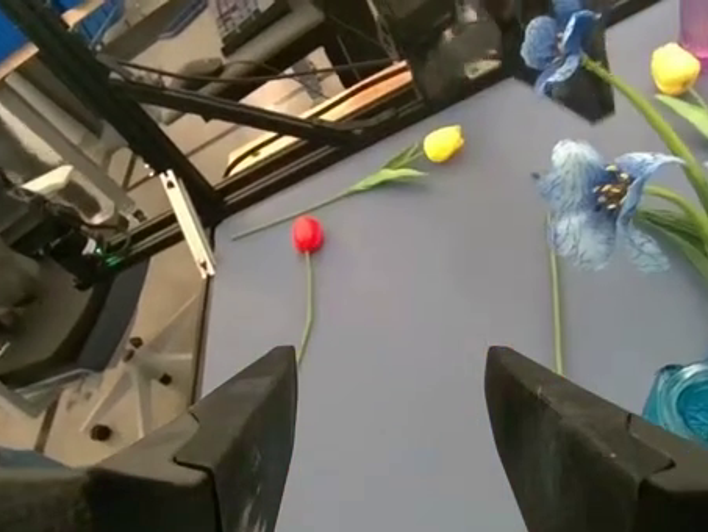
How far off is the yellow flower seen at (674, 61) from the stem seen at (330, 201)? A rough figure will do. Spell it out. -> thirty-nine centimetres
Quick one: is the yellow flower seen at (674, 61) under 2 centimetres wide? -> no
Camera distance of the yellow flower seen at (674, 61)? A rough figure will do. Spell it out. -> forty-six centimetres
